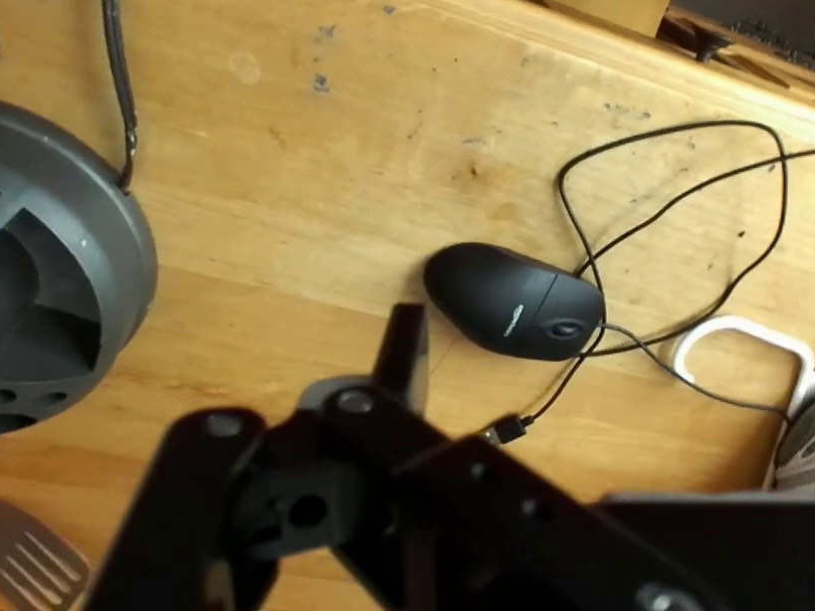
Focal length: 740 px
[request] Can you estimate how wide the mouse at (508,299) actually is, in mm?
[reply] My estimate is 59mm.
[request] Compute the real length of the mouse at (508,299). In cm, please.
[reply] About 10.5cm.
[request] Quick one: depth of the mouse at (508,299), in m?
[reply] 0.407m, roughly.
